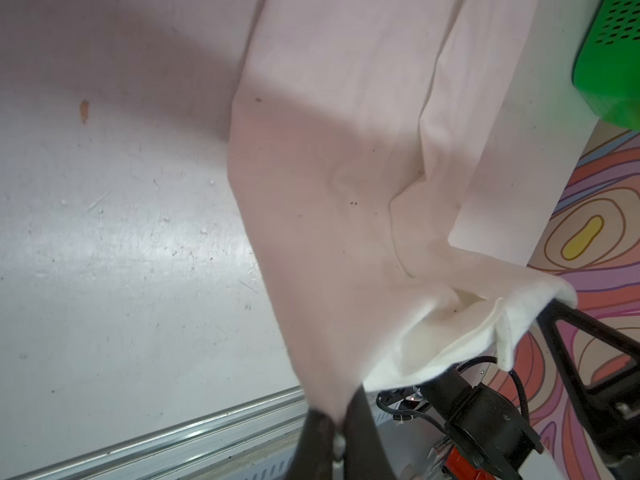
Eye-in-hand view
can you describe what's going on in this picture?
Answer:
a gripper at the bottom is pinching a pale pinkish-white piece of fabric that stretches across a white surface. another black mechanical part on the right seems to be at the fabric's other corner. there's also a bright green plastic item with holes in the top right and a colourful swirly pattern along the right side.
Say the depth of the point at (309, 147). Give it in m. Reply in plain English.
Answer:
The camera is 0.186 m from the point at (309, 147).
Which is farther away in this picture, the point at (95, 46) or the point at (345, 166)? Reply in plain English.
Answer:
The point at (345, 166) is deeper.
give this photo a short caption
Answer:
robot gripper pulling at pale fabric
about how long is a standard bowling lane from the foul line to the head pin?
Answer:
about 60 feet, or 18 metres
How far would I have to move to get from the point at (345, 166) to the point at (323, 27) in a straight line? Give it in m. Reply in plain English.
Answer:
roughly 0.082 m
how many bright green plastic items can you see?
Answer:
just one
